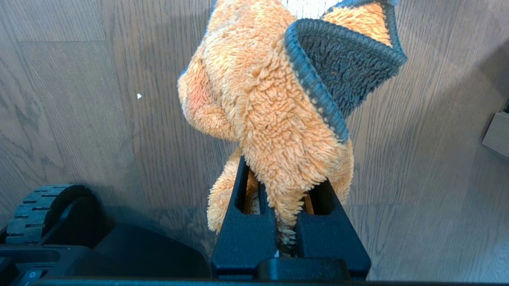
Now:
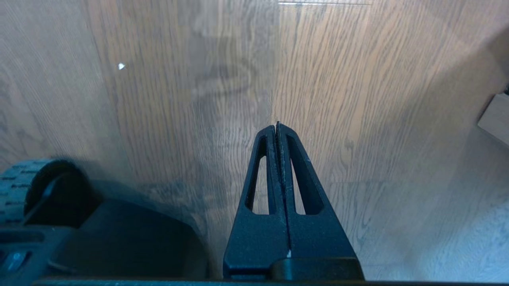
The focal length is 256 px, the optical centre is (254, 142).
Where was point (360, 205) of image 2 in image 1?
[372, 230]
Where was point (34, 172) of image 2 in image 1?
[54, 196]
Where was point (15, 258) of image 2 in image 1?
[31, 276]
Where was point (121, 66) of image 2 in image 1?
[139, 95]
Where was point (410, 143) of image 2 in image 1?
[417, 164]
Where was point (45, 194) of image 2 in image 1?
[62, 217]
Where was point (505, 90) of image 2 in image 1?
[504, 109]
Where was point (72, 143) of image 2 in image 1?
[90, 169]
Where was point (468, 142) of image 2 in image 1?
[476, 161]
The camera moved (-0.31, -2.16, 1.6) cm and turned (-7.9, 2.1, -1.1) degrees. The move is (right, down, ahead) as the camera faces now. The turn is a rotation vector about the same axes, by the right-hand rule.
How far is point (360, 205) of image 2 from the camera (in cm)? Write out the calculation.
Same point in image 1: (372, 230)
Lens distortion: small
Corrected for the turn = (372, 230) rotated by (7.9, -2.1, 1.1) degrees = (355, 193)
Parallax in y = 193 - 205 = -12 px
Pixels from centre = 193 - 142 = 51 px
Depth = (focal length * move down - pixels from centre * move ahead) / parallax = (256 * (-2.16) - 51 * 1.6) / (-12) = (-552.96 - 81.6) / (-12) = -634.56 / (-12) = 52.9 cm
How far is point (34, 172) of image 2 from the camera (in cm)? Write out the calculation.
Same point in image 1: (54, 196)
Lens distortion: small
Corrected for the turn = (54, 196) rotated by (7.9, -2.1, 1.1) degrees = (42, 157)
Parallax in y = 157 - 172 = -15 px
Pixels from centre = 157 - 142 = 15 px
Depth = (focal length * move down - pixels from centre * move ahead) / parallax = (256 * (-2.16) - 15 * 1.6) / (-15) = (-552.96 - 24) / (-15) = -576.96 / (-15) = 38.5 cm
